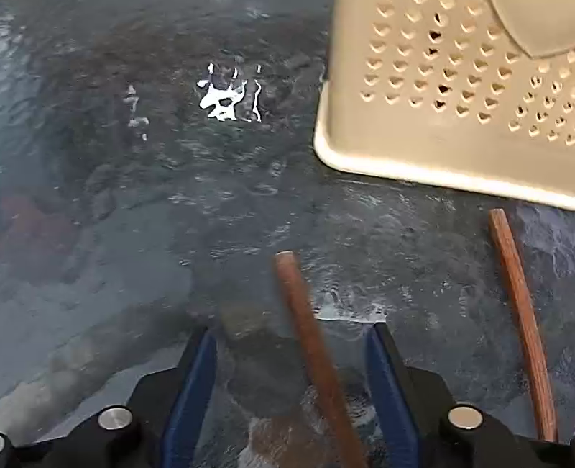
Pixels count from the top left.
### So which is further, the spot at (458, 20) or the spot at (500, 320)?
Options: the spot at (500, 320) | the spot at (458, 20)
the spot at (500, 320)

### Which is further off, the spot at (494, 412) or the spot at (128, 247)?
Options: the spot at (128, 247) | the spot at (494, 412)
the spot at (128, 247)

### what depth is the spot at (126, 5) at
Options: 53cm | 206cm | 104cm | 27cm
27cm

